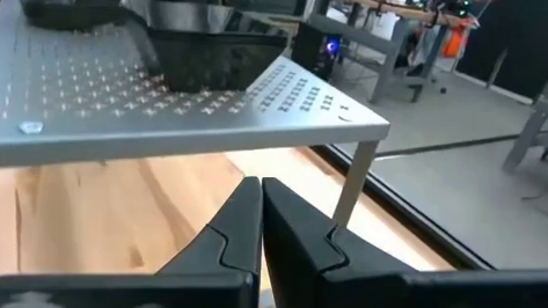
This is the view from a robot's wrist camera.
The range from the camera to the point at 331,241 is 0.07 meters.
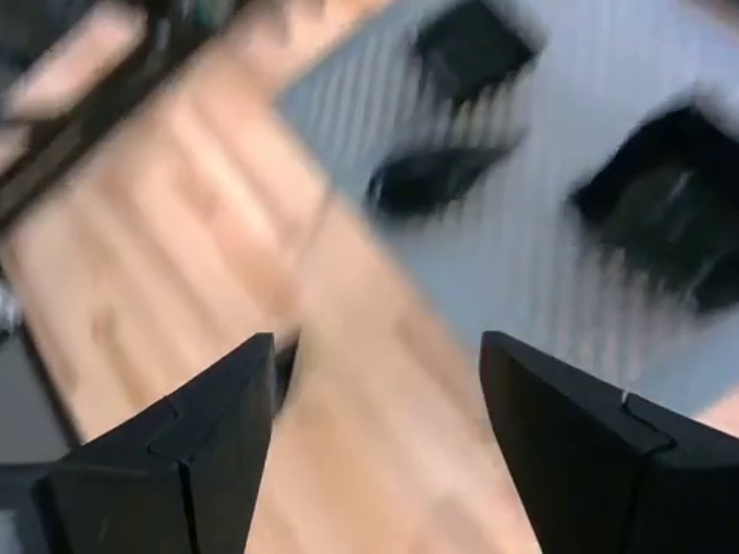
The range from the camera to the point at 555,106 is 0.31 meters.
